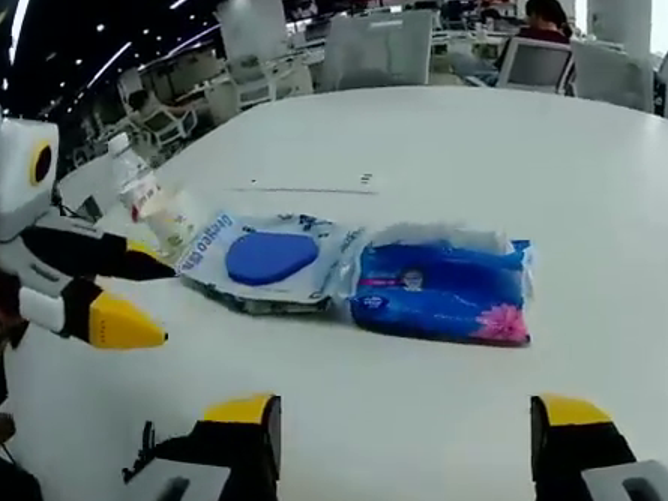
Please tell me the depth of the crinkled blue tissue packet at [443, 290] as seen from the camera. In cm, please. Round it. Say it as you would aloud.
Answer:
Twenty-three centimetres.
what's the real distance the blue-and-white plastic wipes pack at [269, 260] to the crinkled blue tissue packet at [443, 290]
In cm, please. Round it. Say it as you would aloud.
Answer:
Seventeen centimetres.
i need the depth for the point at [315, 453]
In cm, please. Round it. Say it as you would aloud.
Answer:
Eighteen centimetres.
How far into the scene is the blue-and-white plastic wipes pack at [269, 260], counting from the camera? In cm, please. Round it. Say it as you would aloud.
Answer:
Thirty-two centimetres.
